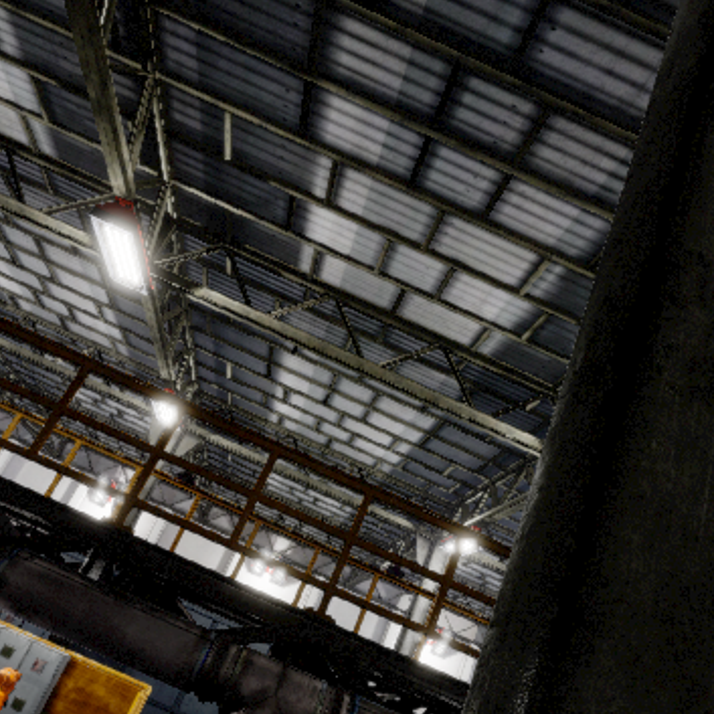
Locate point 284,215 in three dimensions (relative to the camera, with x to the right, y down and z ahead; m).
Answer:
(-1.05, -1.98, 9.47)

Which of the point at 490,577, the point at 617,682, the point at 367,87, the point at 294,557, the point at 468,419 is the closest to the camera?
the point at 617,682

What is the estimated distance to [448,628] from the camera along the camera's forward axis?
30.5 m

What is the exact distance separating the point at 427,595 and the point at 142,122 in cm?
768

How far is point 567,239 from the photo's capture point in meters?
7.76

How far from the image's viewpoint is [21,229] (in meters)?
13.1

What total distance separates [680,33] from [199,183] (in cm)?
803

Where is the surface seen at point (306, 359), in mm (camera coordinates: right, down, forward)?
(-1032, 90, 13044)

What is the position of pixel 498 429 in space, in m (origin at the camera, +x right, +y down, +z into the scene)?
(2.19, 1.17, 10.01)

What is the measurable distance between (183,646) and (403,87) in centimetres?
569

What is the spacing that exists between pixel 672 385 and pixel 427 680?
501cm

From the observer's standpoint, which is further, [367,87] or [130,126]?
[130,126]

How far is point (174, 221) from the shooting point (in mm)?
10399

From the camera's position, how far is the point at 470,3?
5.92 metres

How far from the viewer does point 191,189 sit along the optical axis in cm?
968

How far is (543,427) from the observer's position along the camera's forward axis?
11.6 meters

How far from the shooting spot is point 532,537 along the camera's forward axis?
158 centimetres

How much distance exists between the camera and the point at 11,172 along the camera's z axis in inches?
448

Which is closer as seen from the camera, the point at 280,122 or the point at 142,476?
the point at 142,476

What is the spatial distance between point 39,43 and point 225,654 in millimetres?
7763

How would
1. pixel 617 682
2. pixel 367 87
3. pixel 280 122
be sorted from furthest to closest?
pixel 280 122, pixel 367 87, pixel 617 682

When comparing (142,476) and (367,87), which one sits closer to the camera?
(142,476)

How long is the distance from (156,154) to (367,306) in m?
3.76
